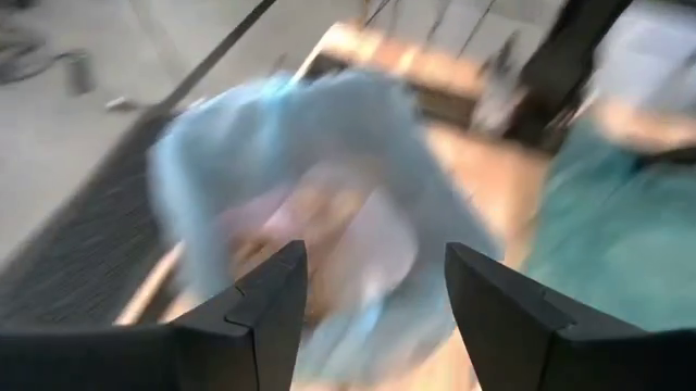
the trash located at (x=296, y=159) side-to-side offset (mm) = left 59
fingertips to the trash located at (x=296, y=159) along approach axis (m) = 0.210
